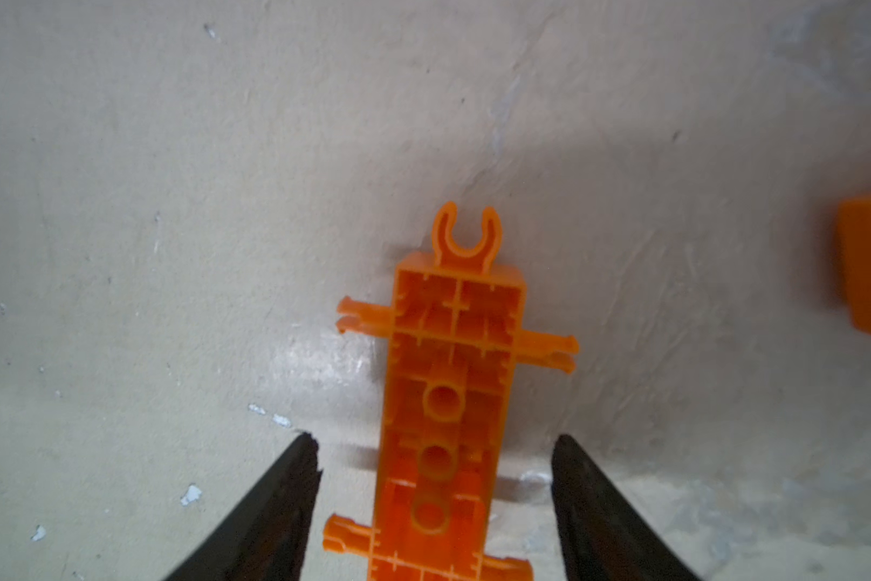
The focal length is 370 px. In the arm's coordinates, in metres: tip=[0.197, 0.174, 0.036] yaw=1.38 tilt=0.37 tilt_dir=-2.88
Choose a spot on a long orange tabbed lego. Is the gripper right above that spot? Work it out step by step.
Long orange tabbed lego: pixel (444, 386)
Where the gripper would land: (432, 456)
Offset right in the picture ≈ 0.003 m
Offset up in the picture ≈ 0.018 m
Picture right, in the arm's axes = (cos(yaw), sin(yaw)) = (cos(1.38), sin(1.38)) = (0.190, 0.982)
Picture up, in the arm's axes = (-sin(yaw), cos(yaw)) = (-0.982, 0.190)
Move = offset right × picture right + offset up × picture up = 0.003 × (0.190, 0.982) + 0.018 × (-0.982, 0.190) = (-0.017, 0.006) m
New position = tip + move = (0.197, 0.174) + (-0.017, 0.006) = (0.180, 0.180) m
Distance to move = √((-0.017)² + 0.006²) = 0.018 m
Lined up (within 0.02 m)? 0.018 < 0.02, so yes
